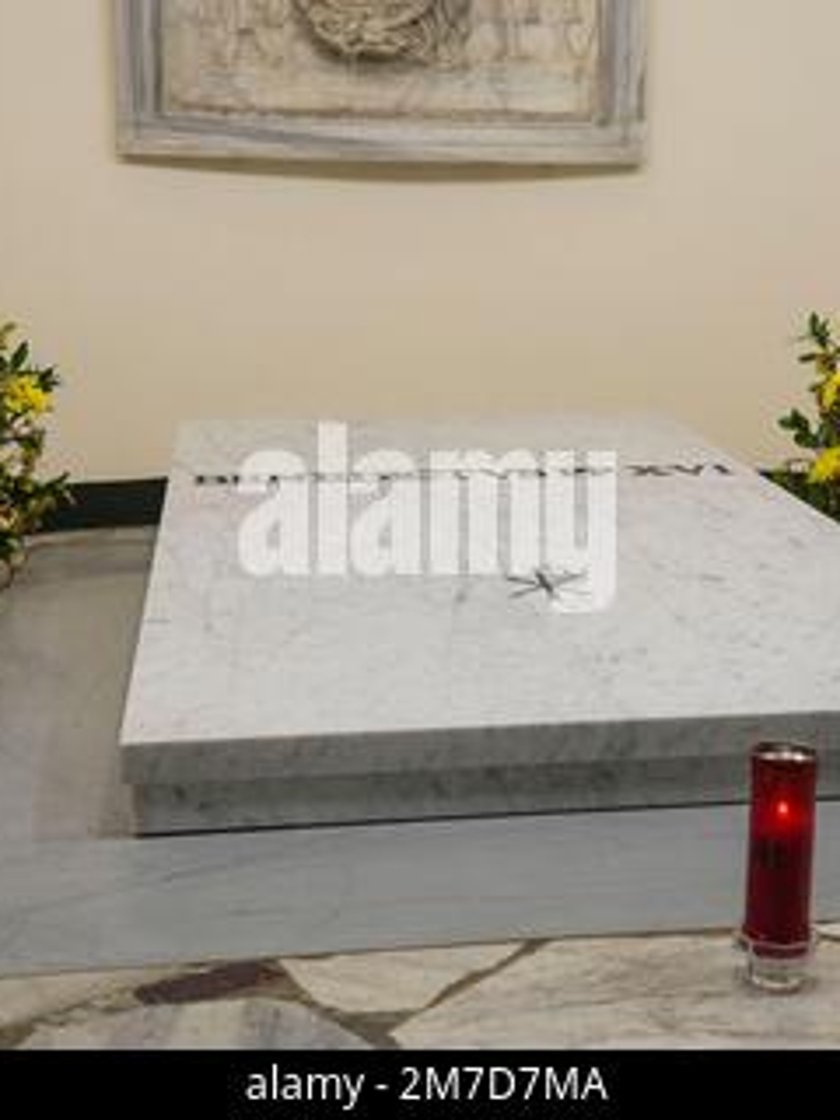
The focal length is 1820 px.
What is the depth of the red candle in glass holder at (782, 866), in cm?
222.1
